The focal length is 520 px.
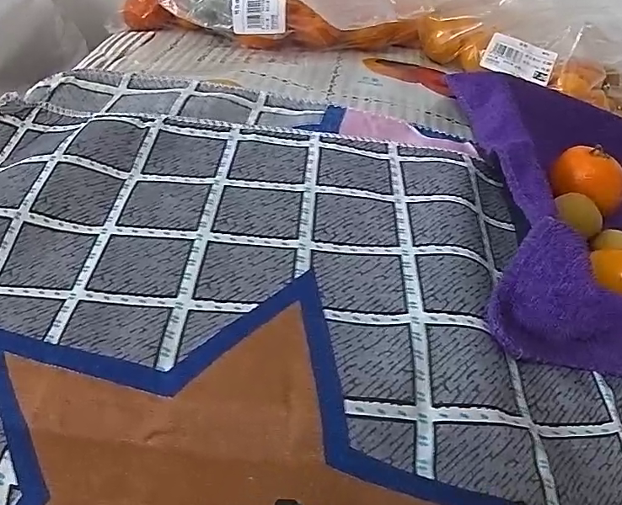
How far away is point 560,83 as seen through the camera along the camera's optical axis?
1.203 ft

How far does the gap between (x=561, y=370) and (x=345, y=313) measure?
89 millimetres

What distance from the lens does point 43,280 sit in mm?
184

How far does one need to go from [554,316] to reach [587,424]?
44 millimetres

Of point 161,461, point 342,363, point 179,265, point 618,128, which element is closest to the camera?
point 161,461

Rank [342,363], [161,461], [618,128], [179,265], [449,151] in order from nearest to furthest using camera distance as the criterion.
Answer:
[161,461] < [342,363] < [179,265] < [449,151] < [618,128]

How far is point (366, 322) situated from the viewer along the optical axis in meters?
0.18

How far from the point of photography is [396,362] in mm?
171

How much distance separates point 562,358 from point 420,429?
2.84 inches

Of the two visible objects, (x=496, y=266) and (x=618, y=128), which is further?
(x=618, y=128)

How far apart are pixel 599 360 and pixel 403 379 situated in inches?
3.40

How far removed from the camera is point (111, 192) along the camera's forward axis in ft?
0.74

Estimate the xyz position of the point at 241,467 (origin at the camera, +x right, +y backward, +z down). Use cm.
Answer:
(-2.1, -13.8, 6.0)

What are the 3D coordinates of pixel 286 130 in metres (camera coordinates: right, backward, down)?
(-0.014, -0.274, -0.066)

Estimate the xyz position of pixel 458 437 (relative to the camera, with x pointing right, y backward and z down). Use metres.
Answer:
(0.047, -0.152, 0.058)

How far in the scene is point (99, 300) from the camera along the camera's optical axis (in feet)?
0.58

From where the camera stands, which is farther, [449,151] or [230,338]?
[449,151]

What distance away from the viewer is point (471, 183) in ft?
0.85

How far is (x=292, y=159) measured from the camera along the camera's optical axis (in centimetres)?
25.8

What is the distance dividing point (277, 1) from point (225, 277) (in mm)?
219

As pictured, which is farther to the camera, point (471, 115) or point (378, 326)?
point (471, 115)

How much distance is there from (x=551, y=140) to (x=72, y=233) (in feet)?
0.90

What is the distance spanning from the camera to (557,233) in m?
0.18
